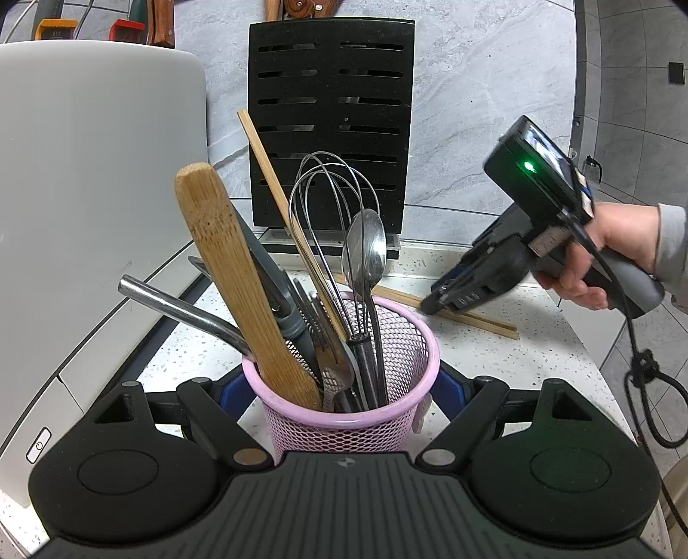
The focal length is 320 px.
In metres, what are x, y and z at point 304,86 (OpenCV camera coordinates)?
(-0.038, -0.193, 0.261)

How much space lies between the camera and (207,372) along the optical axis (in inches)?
9.68

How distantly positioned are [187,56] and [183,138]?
9.4 centimetres

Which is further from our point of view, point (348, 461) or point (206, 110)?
point (206, 110)

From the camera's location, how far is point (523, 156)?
154 millimetres

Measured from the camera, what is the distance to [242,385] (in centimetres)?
11.2

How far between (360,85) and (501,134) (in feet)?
0.57

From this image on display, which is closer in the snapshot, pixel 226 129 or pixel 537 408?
pixel 537 408

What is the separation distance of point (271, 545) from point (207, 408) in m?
0.05

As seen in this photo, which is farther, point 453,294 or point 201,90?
point 201,90

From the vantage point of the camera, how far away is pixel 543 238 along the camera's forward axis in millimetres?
179

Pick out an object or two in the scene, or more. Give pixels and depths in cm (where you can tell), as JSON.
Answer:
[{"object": "spoon", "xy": [364, 245]}, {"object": "whisk", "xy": [363, 360], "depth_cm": 13.5}, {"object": "large white appliance", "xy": [86, 193], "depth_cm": 16.0}, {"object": "black slotted knife block", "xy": [331, 121], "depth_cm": 27.7}, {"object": "wooden spatula", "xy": [228, 266]}, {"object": "pink mesh holder", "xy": [364, 425]}]

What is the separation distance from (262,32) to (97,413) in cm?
33.0

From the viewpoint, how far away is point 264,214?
332 mm

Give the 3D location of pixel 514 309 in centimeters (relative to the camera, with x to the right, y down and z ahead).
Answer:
(20.0, 2.6, 33.8)

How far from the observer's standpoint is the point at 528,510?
4.0 cm

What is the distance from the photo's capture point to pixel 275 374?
106 mm

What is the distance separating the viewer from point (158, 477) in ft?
0.16
